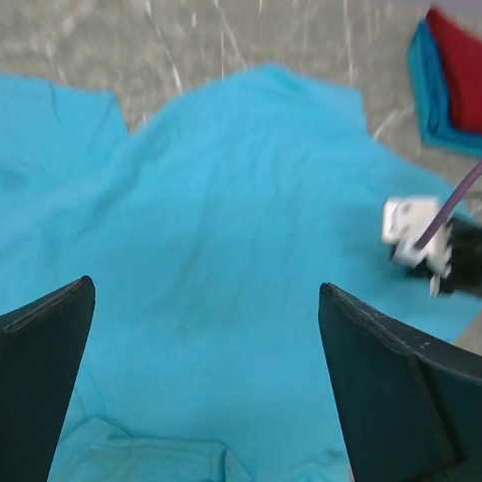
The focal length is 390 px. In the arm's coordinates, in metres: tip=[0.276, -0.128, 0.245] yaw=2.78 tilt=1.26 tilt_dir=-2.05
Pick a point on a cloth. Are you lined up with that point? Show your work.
Cloth: at (207, 221)
Going straight down, the gripper lands at: (129, 347)
Offset right in the picture ≈ 0.071 m
Offset up in the picture ≈ 0.135 m
Picture right, in the arm's axes = (cos(yaw), sin(yaw)) = (cos(2.78), sin(2.78)) = (-0.935, 0.354)
Picture up, in the arm's axes = (-sin(yaw), cos(yaw)) = (-0.354, -0.935)
Move = offset right × picture right + offset up × picture up = 0.071 × (-0.935, 0.354) + 0.135 × (-0.354, -0.935) = (-0.114, -0.101) m
Goal = tip + move = (0.276, -0.128) + (-0.114, -0.101) = (0.162, -0.229) m
Length of the move = √((-0.114)² + (-0.101)²) = 0.152 m
Lined up (within 0.02 m)? 0.152 ≥ 0.02, so no
